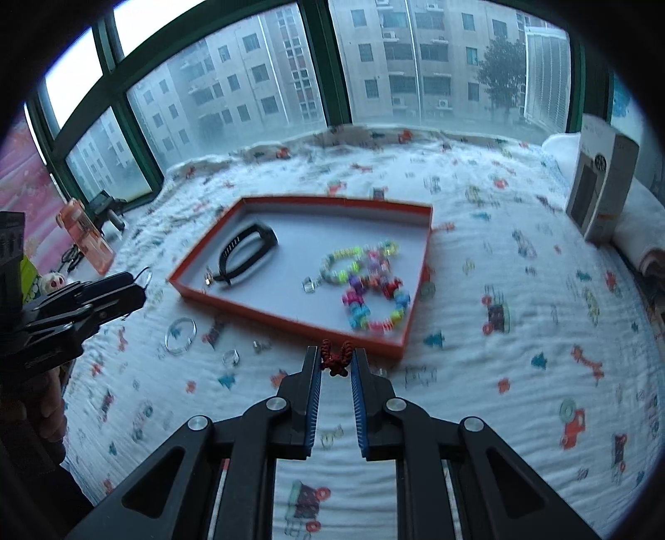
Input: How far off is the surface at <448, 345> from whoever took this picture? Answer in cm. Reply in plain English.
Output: Measured from the camera, the surface at <448, 345> is 20.3 centimetres away.
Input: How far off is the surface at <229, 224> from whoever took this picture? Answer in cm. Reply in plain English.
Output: Measured from the camera, the surface at <229, 224> is 37.9 centimetres away.
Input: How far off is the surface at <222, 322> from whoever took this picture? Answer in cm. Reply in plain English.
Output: Measured from the camera, the surface at <222, 322> is 26.8 centimetres away.
